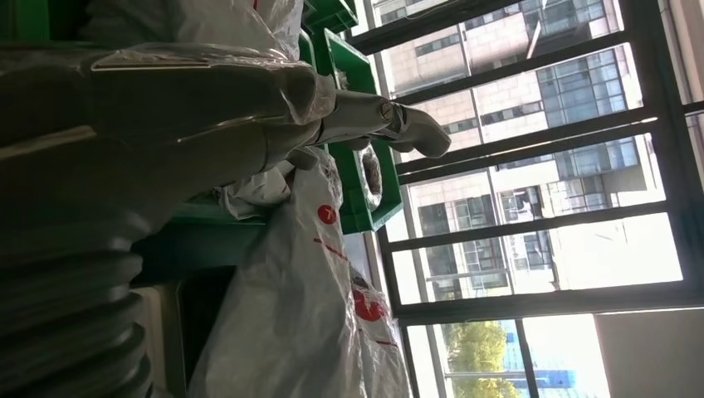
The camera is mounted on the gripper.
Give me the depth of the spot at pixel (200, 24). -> about 24.3 cm
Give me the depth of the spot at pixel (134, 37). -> about 28.0 cm
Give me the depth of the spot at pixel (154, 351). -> about 24.4 cm
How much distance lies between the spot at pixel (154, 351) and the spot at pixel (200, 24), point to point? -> about 22.6 cm
